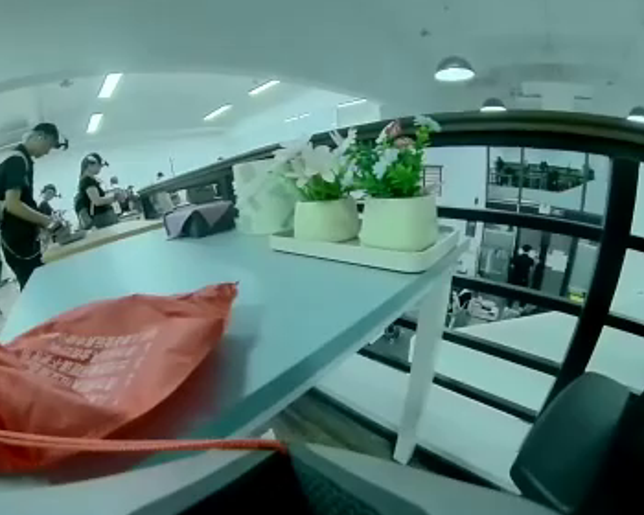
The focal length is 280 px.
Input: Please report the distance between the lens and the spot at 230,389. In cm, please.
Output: Its depth is about 17.9 centimetres.
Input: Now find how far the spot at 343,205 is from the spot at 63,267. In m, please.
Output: Approximately 0.894 metres.
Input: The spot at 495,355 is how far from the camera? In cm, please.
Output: The depth is 67.4 centimetres.
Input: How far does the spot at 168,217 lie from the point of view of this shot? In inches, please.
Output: 33.5 inches, roughly.
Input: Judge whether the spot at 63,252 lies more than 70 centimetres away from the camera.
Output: yes
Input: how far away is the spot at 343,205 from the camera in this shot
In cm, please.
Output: 50.1 centimetres, roughly.
